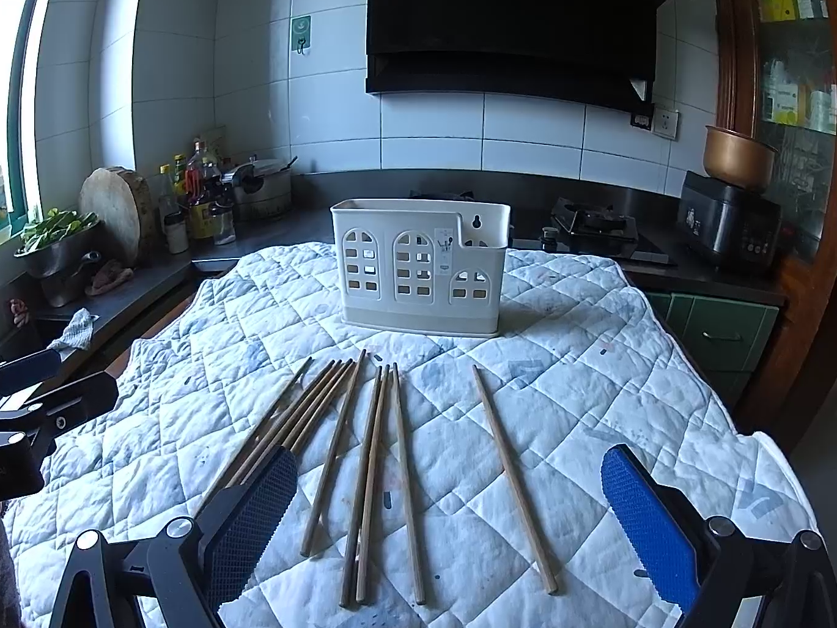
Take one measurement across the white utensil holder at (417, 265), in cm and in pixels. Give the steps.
Physical size ≈ 18.6 cm
Edge pixels: (339, 262), (502, 271)
Apparent size = √((502 − 339)² + (271 − 262)²) = 163 px
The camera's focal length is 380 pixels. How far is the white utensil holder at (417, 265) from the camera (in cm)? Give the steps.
Distance = focal length × physical size / apparent size = 380 × 18.6 / 163 = 43.4 cm
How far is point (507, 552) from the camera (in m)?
0.213
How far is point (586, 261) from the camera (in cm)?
66.7
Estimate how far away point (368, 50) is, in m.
0.857
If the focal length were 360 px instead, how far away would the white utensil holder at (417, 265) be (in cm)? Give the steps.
Distance = focal length × physical size / apparent size = 360 × 18.6 / 163 = 41.1 cm
